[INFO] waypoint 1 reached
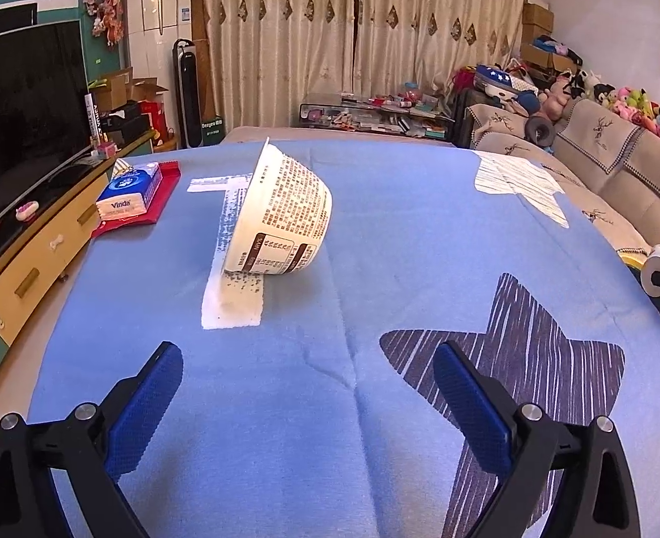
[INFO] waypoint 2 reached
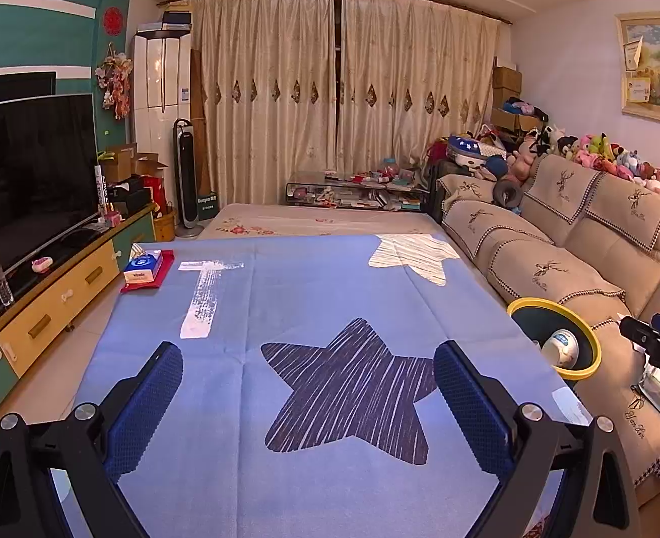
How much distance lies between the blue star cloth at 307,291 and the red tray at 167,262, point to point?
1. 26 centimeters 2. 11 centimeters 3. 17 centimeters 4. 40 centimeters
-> 1
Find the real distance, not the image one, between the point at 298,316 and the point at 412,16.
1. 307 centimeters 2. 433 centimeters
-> 1
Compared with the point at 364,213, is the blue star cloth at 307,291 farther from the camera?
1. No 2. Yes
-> 1
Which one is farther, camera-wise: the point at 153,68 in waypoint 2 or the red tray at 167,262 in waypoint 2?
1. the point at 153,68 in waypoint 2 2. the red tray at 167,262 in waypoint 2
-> 1
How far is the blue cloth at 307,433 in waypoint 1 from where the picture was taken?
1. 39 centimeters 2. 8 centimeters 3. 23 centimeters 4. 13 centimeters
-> 4
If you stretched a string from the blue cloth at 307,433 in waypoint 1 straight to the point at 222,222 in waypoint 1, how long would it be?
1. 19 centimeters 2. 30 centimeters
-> 1
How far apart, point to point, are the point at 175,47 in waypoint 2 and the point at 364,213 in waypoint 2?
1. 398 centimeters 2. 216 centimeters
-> 2
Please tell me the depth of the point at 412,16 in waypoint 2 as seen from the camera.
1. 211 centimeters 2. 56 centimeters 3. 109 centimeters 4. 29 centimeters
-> 1
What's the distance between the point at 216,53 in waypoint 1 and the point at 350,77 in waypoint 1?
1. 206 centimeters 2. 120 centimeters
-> 2
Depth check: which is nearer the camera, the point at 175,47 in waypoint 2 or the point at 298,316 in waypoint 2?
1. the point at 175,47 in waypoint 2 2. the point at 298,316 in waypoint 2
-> 2
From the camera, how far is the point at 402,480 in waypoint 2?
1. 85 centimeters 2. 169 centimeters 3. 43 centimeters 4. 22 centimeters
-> 4
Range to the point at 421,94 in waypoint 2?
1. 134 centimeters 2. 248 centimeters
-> 2
